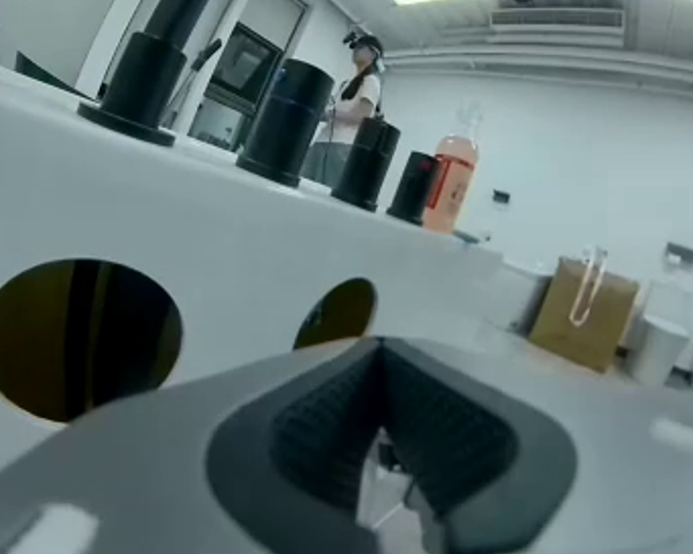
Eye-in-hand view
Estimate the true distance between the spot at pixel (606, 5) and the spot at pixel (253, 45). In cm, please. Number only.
339.2

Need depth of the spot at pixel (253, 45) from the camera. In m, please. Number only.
2.510

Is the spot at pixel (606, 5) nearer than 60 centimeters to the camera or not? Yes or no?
No

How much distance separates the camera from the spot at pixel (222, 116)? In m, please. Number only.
2.770

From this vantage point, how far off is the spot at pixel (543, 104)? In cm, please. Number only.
230.2

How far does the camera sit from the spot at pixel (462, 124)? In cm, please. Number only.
37.7

